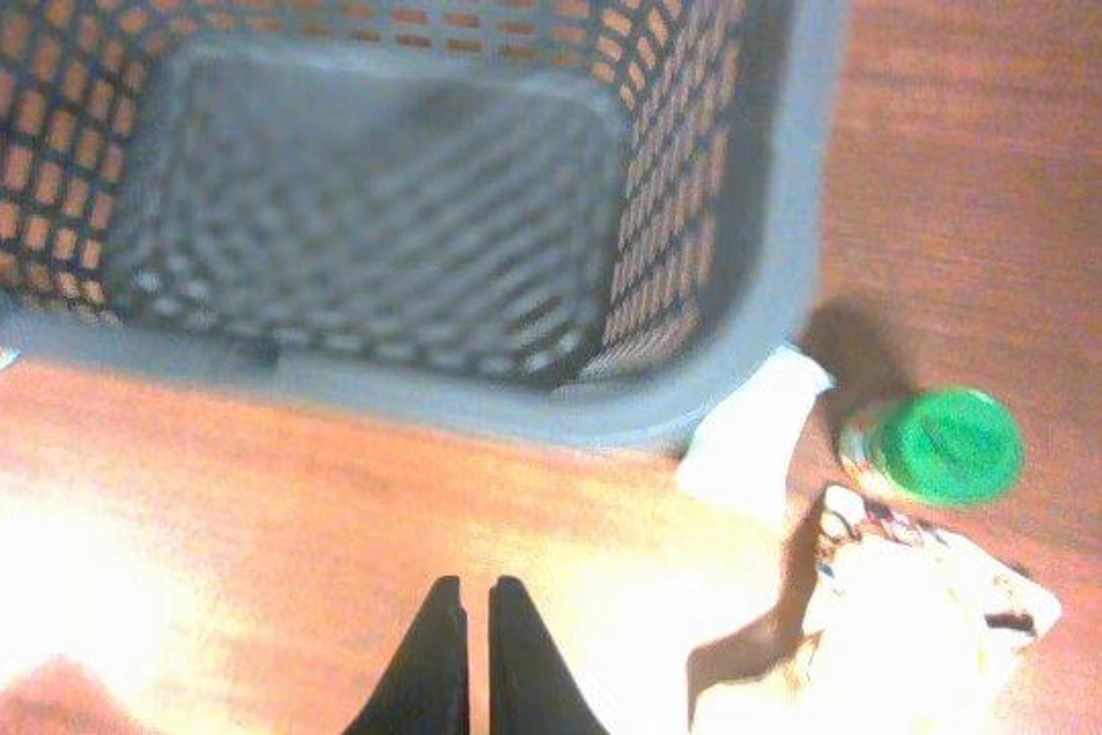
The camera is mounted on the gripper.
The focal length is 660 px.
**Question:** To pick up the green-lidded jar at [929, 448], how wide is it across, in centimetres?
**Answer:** My estimate is 6.3 cm.

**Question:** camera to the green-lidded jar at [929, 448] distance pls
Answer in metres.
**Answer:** Approximately 0.374 m.

